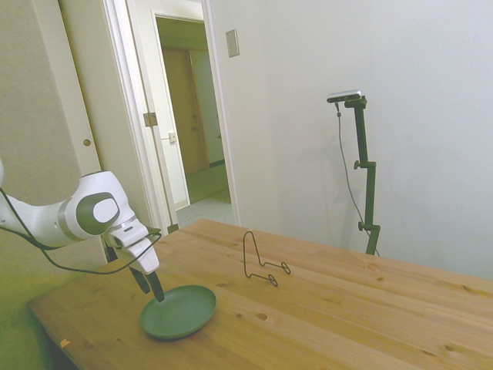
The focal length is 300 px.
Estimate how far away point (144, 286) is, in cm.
82.8
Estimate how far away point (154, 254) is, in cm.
70.6
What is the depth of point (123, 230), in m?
0.709
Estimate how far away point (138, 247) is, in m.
0.690
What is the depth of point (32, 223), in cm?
62.5
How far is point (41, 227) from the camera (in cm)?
62.8
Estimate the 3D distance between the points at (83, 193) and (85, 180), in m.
0.050
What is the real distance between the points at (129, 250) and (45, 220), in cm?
17.7
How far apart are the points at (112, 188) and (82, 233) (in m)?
0.127
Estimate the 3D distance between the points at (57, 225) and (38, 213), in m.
0.060
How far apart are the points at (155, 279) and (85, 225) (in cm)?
22.7
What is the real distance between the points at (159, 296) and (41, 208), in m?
0.335
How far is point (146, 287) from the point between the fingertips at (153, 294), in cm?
4.2
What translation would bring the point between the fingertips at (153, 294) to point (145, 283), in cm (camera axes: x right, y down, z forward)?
-3.0, -2.1, 2.8
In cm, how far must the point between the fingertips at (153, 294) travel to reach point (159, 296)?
5.0
